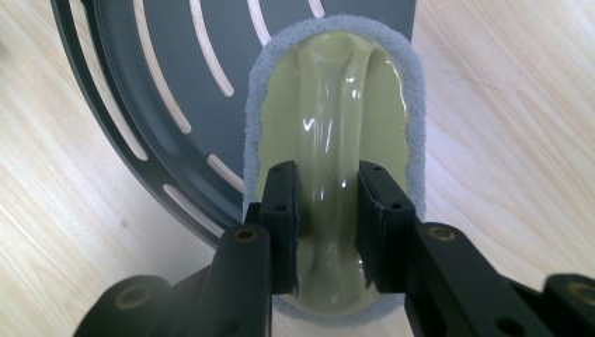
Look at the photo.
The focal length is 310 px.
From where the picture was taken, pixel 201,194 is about 8.6 in away.
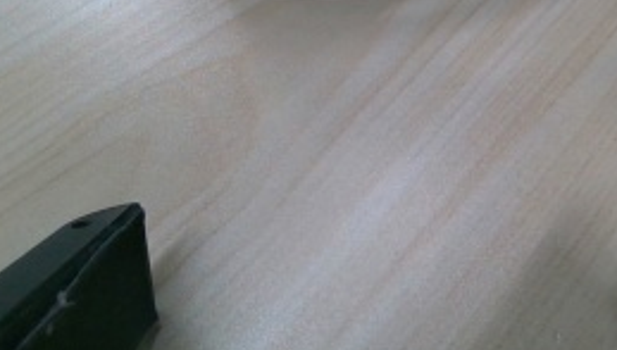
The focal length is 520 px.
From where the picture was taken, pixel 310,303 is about 4.2 in away.
